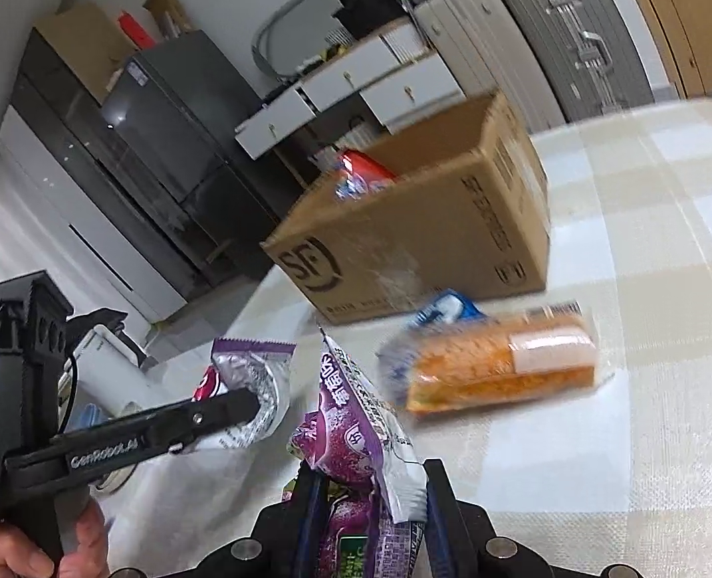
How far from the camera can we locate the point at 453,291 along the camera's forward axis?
0.960 ft

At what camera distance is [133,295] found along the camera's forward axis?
3.285 metres

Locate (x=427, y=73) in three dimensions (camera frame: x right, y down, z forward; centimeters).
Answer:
(26.7, -87.1, 144.3)

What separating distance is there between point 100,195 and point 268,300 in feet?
9.662

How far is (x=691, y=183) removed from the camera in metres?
0.255

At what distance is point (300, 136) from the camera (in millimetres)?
1958

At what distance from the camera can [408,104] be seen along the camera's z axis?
5.142 feet

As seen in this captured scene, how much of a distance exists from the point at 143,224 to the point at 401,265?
3016mm

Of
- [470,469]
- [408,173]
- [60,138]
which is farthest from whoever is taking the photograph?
[60,138]

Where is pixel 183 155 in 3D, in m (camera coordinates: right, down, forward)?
(-1.001, -0.831, 2.180)

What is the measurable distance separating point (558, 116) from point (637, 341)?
1492 mm

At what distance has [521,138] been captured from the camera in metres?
0.307

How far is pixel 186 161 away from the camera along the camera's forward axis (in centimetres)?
220.4

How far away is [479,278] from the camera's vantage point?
279mm

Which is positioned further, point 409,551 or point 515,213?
point 515,213

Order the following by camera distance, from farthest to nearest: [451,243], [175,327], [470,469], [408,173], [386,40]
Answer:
[175,327] → [386,40] → [408,173] → [451,243] → [470,469]

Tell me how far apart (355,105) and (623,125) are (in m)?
1.545

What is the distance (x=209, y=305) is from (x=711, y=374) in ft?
10.139

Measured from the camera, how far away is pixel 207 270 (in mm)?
2898

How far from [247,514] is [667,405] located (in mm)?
289

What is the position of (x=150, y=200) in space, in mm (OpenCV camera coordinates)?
(-1418, -679, 2564)

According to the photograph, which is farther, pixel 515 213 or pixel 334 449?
pixel 515 213

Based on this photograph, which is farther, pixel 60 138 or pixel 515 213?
pixel 60 138
